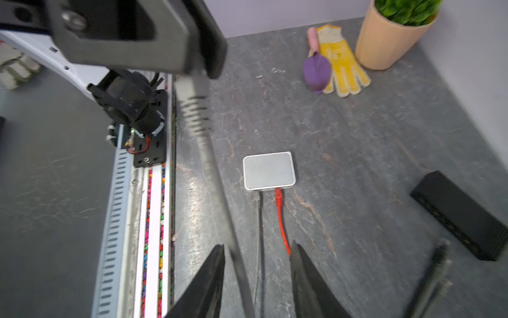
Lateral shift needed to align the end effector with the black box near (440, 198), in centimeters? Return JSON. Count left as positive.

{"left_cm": -34.5}

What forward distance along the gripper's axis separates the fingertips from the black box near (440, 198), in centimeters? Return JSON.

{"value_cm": 19.6}

